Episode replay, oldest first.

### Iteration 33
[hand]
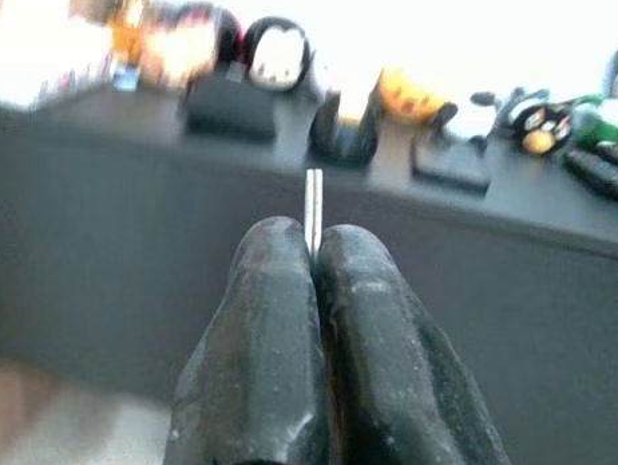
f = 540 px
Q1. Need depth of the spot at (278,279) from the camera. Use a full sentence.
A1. From the viewpoint of this photo, the spot at (278,279) is 7.0 cm away.

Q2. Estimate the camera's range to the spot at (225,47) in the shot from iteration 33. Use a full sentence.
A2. The spot at (225,47) in the shot from iteration 33 sits 78.3 cm from the camera.

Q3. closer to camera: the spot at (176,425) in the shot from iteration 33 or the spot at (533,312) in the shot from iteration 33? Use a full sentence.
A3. Of the spot at (176,425) in the shot from iteration 33 and the spot at (533,312) in the shot from iteration 33, the shallower in depth is the spot at (176,425) in the shot from iteration 33.


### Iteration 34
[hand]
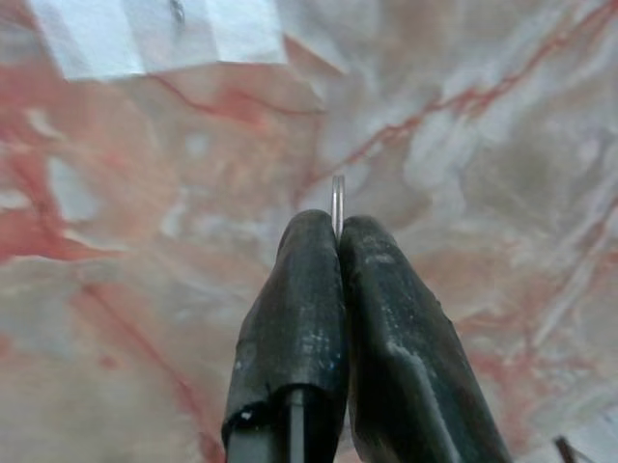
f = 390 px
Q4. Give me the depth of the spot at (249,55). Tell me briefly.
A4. The spot at (249,55) is at a depth of 19.6 cm.

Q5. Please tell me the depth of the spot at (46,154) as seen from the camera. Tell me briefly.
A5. The spot at (46,154) sits 18.7 cm from the camera.


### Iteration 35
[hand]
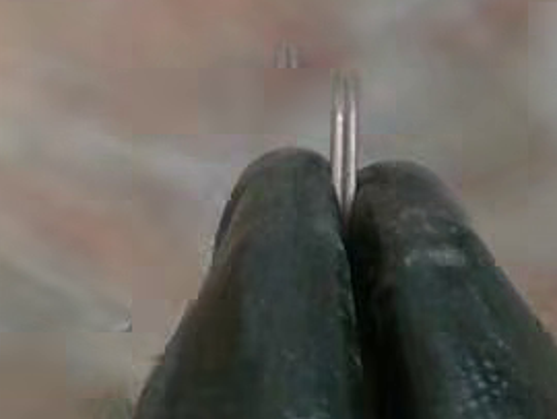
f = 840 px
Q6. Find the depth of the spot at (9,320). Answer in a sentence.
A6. The distance from the camera to the spot at (9,320) comes out to 25.3 cm.

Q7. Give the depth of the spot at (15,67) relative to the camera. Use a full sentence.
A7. In this image, the depth of the spot at (15,67) is roughly 20.8 cm.

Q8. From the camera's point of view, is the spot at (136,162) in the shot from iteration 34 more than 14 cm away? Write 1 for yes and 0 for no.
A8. 1

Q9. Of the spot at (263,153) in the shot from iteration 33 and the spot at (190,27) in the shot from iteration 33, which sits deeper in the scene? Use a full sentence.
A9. Of the spot at (263,153) in the shot from iteration 33 and the spot at (190,27) in the shot from iteration 33, the one with the larger depth is the spot at (190,27) in the shot from iteration 33.

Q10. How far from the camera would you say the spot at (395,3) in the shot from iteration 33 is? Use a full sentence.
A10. The camera depth at the spot at (395,3) in the shot from iteration 33 is 83.7 cm.

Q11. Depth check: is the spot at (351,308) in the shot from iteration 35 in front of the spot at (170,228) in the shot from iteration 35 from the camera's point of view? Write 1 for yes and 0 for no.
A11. 1

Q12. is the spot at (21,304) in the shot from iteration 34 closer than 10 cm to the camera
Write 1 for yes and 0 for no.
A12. 0

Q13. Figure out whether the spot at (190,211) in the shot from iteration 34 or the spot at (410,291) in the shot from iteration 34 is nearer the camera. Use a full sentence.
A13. Looking at the spot at (410,291) in the shot from iteration 34 and the spot at (190,211) in the shot from iteration 34, what sits nearer the lens is the spot at (410,291) in the shot from iteration 34.

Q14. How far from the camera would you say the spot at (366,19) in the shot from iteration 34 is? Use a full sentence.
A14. Along the camera's viewing axis, the spot at (366,19) in the shot from iteration 34 is 20.8 cm out.

